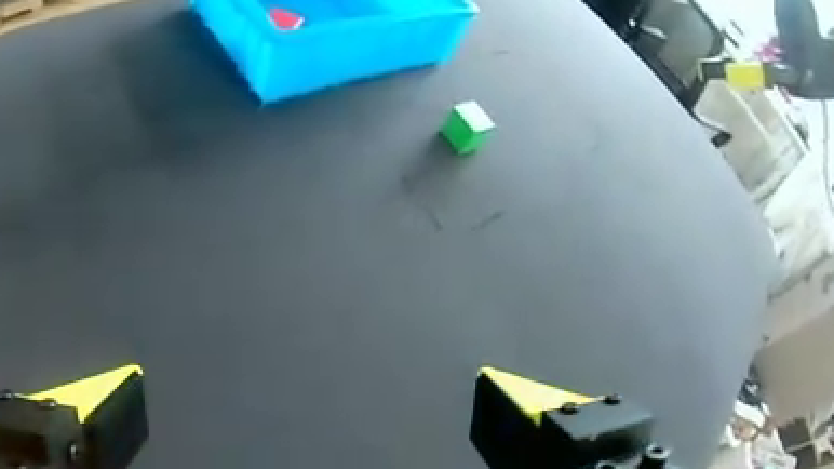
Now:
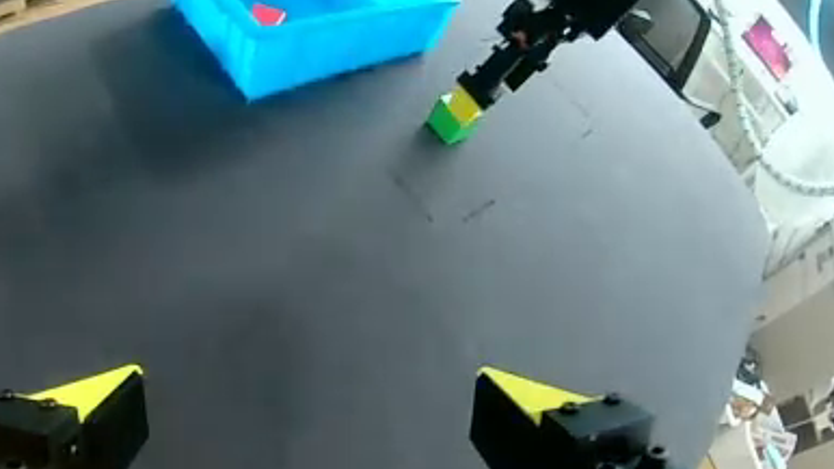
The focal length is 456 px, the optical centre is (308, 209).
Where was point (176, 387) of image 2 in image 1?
[177, 387]
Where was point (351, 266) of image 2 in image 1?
[359, 272]
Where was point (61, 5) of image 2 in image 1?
[78, 4]
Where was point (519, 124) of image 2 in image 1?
[531, 136]
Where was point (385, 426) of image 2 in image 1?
[387, 432]
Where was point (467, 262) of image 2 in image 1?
[475, 272]
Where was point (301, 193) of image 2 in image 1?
[312, 197]
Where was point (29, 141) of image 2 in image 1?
[43, 136]
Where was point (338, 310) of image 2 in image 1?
[344, 314]
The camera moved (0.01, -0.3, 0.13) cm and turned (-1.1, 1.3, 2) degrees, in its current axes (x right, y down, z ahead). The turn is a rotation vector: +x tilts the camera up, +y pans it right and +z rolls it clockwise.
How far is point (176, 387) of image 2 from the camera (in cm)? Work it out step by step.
Same point in image 1: (177, 387)
Lens distortion: too large to triangulate
Estimated depth ≈ 22.3 cm
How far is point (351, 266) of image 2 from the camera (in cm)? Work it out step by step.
Same point in image 1: (359, 272)
Lens distortion: small
Corrected for the turn = (359, 272) rotated by (1.1, -1.3, -2) degrees = (350, 261)
Shift in y = 261 - 266 = -5 px, too small to triangulate
Estimated depth ≈ 28.6 cm
